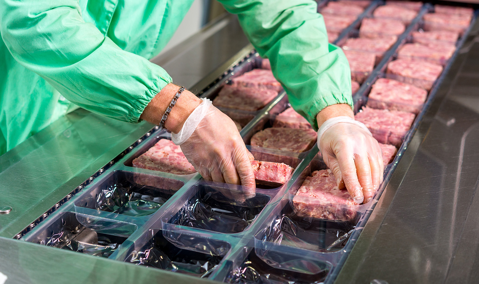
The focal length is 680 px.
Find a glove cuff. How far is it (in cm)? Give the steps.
Pixel: (339, 120)
Edges: (317, 130), (362, 122)
Apparent size = sqrt((362 - 317)^2 + (130 - 122)^2) = 46 px
Actual size: about 7.4 cm
Depth = focal length * actual size / apparent size = 680 * 7.4 / 46 = 109.4 cm
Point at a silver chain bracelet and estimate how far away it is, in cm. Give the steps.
Pixel: (170, 107)
Edges: (160, 128), (182, 86)
Apparent size = sqrt((182 - 160)^2 + (128 - 86)^2) = 47 px
Actual size: about 7.2 cm
Depth = focal length * actual size / apparent size = 680 * 7.2 / 47 = 104.2 cm
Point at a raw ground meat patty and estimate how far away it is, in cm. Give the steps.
Pixel: (285, 139)
Edges: (251, 138), (315, 139)
Apparent size = sqrt((315 - 251)^2 + (139 - 138)^2) = 64 px
Actual size: about 11.4 cm
Depth = focal length * actual size / apparent size = 680 * 11.4 / 64 = 121.1 cm
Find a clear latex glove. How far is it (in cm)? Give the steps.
Pixel: (217, 148)
Edges: (191, 114), (251, 196)
Apparent size = sqrt((251 - 191)^2 + (196 - 114)^2) = 102 px
Actual size: about 15.7 cm
Depth = focal length * actual size / apparent size = 680 * 15.7 / 102 = 104.7 cm
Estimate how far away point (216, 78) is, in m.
1.381
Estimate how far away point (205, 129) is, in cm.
103.3
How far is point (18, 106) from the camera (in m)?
1.181
